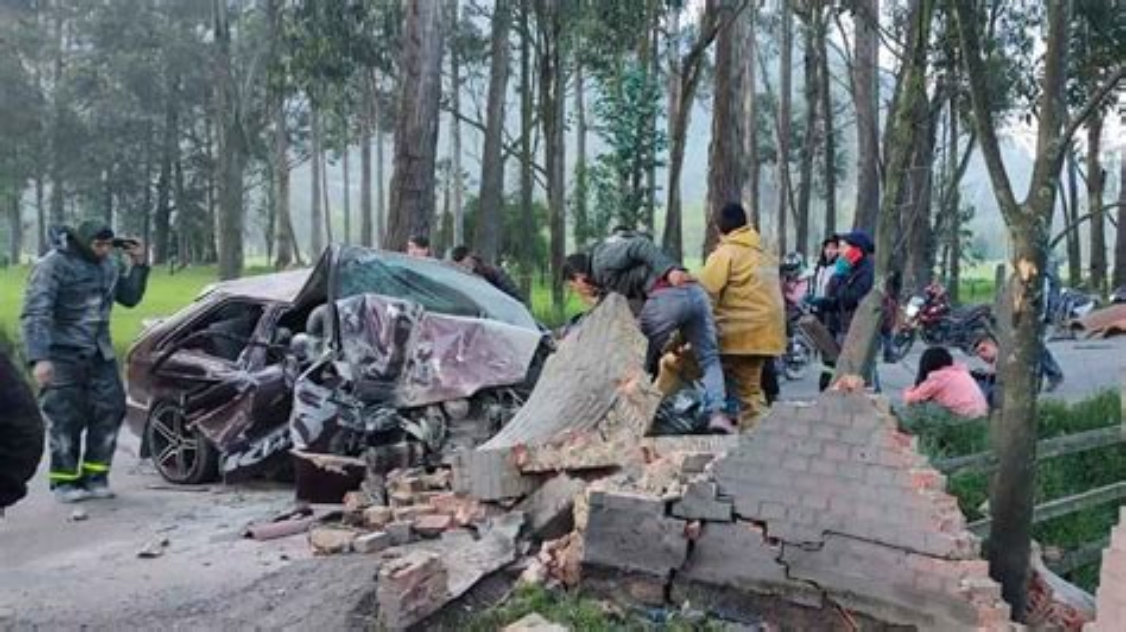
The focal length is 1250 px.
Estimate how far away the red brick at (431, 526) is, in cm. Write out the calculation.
Edges: (411, 524), (451, 524)
Physical size ~ 20.5 cm
Size in the image = 451 - 411 = 40 px
Distance from the camera = focal length * physical size / size in the image = 1250 * 20.5 / 40 = 640.6 cm
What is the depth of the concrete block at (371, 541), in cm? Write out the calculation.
Edges: (352, 546), (391, 538)
Physical size ~ 19.9 cm
Size in the image = sqrt((391 - 352)**2 + (546 - 538)**2) = 40 px
Distance from the camera = focal length * physical size / size in the image = 1250 * 19.9 / 40 = 621.9 cm
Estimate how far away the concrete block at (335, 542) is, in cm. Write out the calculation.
Edges: (308, 537), (355, 537)
Physical size ~ 23.7 cm
Size in the image = 355 - 308 = 47 px
Distance from the camera = focal length * physical size / size in the image = 1250 * 23.7 / 47 = 630.3 cm
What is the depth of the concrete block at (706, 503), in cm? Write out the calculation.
Edges: (672, 504), (733, 509)
Physical size ~ 27.7 cm
Size in the image = sqrt((733 - 672)**2 + (509 - 504)**2) = 61 px
Distance from the camera = focal length * physical size / size in the image = 1250 * 27.7 / 61 = 567.6 cm
